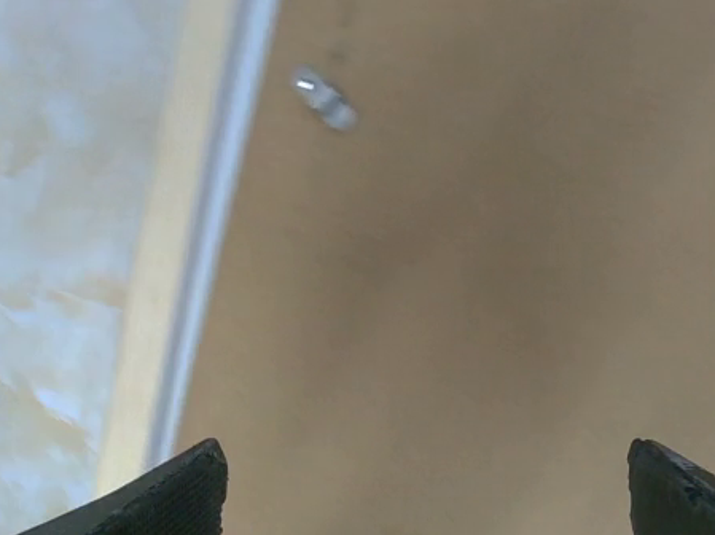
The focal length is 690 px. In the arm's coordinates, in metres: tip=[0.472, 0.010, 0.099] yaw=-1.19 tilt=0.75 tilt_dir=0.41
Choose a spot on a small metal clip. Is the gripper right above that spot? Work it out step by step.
Small metal clip: pixel (324, 99)
Where the gripper would land: (433, 399)
Error right in the picture ~ -0.035 m
Error up in the picture ~ 0.096 m
Picture right, in the arm's axes = (cos(yaw), sin(yaw)) = (cos(-1.19), sin(-1.19)) = (0.372, -0.928)
Picture up, in the arm's axes = (-sin(yaw), cos(yaw)) = (0.928, 0.372)
Move = error right * picture right + error up * picture up = -0.035 * (0.372, -0.928) + 0.096 * (0.928, 0.372) = (0.076, 0.068) m
New position = tip + move = (0.472, 0.010) + (0.076, 0.068) = (0.548, 0.078) m
Length of the move = sqrt(0.076**2 + 0.068**2) = 0.102 m
Lined up (within 0.02 m)? 0.102 >= 0.02, so no
